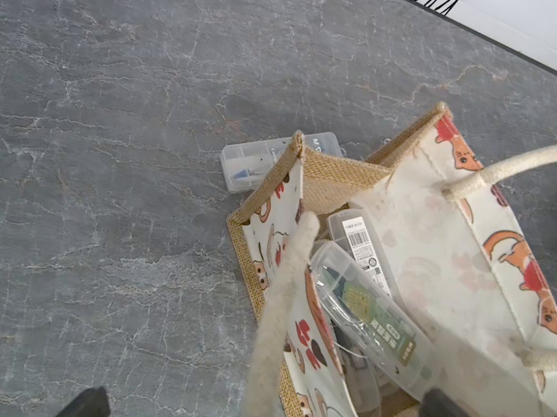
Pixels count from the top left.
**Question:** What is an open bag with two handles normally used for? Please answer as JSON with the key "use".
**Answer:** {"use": "carrying items"}

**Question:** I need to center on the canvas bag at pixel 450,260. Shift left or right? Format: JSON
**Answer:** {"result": "right"}

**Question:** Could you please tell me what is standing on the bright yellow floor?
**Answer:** The floor is actually grey, and a bag with handles is standing on it.

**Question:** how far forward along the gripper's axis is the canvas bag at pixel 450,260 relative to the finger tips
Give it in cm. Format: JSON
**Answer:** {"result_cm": 17.1}

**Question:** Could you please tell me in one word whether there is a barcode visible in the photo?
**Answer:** Yes

